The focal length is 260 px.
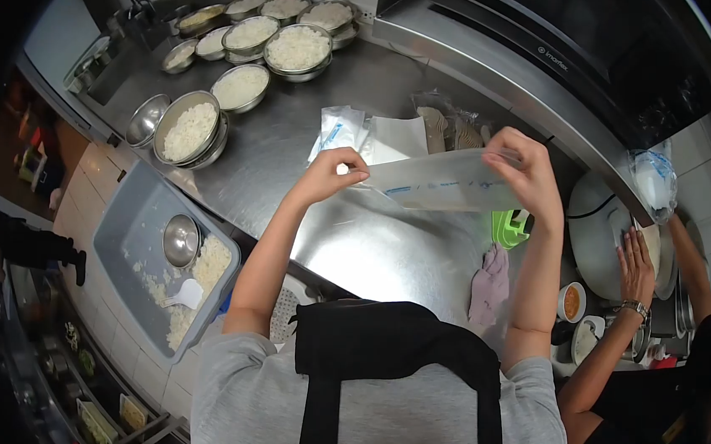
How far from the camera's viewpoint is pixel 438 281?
509 mm

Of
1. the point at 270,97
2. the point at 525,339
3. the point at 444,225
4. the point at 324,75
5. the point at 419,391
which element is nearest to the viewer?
the point at 419,391

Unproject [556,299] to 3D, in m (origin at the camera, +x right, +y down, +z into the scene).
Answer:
(0.278, 0.105, 0.266)

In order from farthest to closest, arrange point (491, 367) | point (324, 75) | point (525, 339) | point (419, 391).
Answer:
1. point (324, 75)
2. point (525, 339)
3. point (491, 367)
4. point (419, 391)

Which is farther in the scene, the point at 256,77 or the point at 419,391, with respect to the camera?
the point at 256,77

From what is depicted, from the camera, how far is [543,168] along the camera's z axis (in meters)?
0.213

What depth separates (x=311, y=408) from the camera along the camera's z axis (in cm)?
16.4

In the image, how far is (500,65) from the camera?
0.254m

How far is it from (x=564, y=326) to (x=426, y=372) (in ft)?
1.768

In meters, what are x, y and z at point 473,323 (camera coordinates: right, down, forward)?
(0.250, 0.218, 0.482)

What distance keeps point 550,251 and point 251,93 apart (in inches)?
26.25

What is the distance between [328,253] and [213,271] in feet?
1.215

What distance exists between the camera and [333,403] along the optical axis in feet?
0.562

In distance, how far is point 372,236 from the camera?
533 millimetres

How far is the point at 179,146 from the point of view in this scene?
441 millimetres

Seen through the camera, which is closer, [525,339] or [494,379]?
[494,379]

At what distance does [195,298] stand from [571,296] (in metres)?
1.028

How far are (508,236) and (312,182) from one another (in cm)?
43.4

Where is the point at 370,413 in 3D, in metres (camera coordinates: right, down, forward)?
(0.009, 0.157, 0.170)

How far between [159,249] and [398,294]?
0.849 m

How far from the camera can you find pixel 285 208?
358 millimetres

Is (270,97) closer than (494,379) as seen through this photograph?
No

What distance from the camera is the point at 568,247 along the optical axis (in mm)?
534
